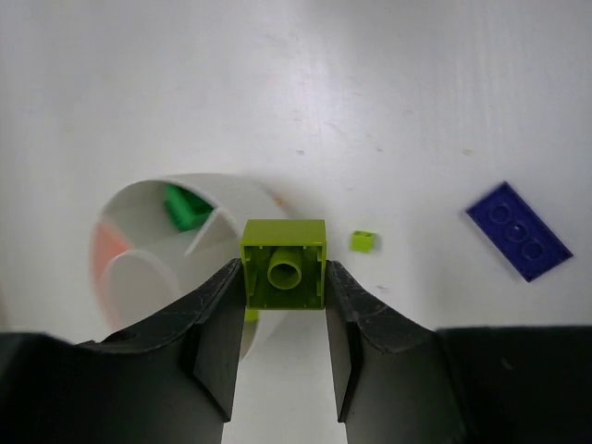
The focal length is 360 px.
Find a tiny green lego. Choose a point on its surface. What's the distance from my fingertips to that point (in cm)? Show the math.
Where the fingertips would meet: at (284, 266), depth ≈ 14.9 cm
Tiny green lego: at (282, 250), depth ≈ 13.7 cm
Forward = object depth − fingertip depth = 13.7 − 14.9 = -1.2 cm
Right of the fingertips ≈ 0.0 cm
Down from the fingertips ≈ -0.8 cm
Distance = √(forward² + right² + down²) = √((-1.2)² + 0.0² + (-0.8)²) = 1.4 cm
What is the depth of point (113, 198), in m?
0.253
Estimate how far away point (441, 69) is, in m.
0.247
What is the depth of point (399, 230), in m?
0.278
